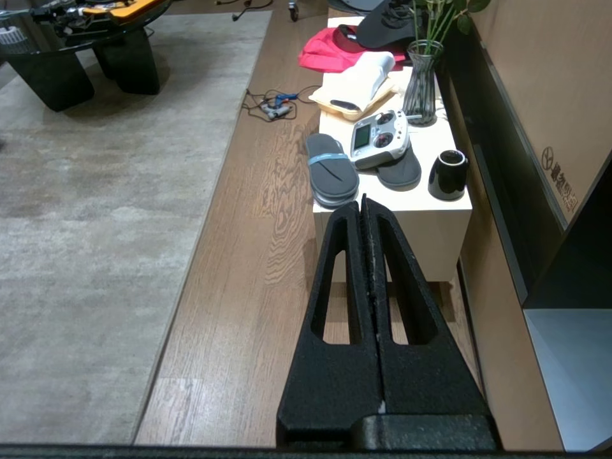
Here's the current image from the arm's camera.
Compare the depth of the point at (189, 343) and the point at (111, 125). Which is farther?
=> point at (111, 125)
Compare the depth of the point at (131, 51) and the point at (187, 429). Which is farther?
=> point at (131, 51)
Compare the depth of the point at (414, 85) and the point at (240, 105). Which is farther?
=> point at (240, 105)
